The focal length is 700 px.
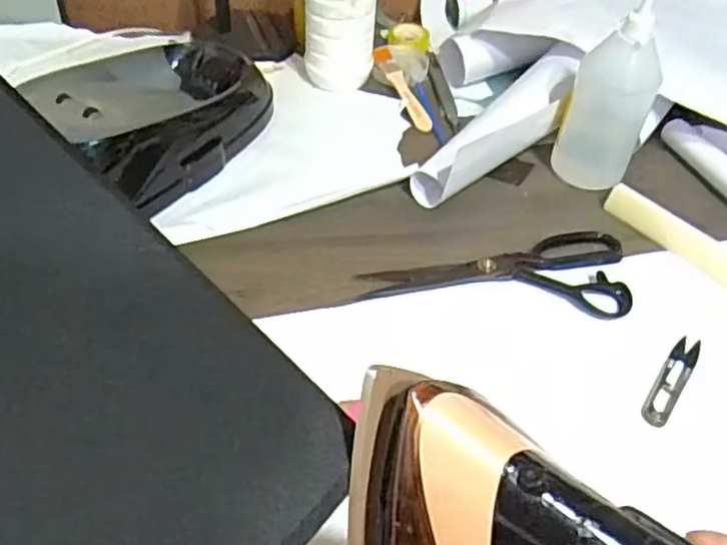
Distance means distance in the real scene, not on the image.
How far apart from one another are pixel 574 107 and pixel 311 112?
283 millimetres

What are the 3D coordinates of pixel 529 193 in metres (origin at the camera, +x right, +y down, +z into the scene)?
(0.167, -0.079, 0.703)

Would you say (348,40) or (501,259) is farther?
(348,40)

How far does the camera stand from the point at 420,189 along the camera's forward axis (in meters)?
0.678

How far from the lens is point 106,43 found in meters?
0.856

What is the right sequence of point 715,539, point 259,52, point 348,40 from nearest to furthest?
point 715,539 → point 348,40 → point 259,52

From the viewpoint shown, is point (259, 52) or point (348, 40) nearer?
point (348, 40)

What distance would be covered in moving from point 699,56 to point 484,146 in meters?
0.336

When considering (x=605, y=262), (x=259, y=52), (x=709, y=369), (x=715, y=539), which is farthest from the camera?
(x=259, y=52)

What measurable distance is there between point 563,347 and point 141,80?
510 millimetres

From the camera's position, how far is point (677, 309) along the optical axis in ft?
1.982

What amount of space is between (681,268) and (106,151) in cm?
52.9

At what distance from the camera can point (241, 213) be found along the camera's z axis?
2.118 ft

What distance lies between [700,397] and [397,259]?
27.2 centimetres

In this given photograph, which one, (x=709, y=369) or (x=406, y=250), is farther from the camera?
(x=406, y=250)

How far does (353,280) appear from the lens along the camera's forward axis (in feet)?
2.008

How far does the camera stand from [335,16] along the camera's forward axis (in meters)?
0.728

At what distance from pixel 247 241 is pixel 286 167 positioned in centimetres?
10.8

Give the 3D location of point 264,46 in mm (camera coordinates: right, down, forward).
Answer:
(-122, -278, 859)

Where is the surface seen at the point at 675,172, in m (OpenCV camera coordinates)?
(0.330, -0.105, 0.738)

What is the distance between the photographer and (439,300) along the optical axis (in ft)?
1.933

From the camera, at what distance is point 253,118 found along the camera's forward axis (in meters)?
0.733

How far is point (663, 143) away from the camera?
758mm
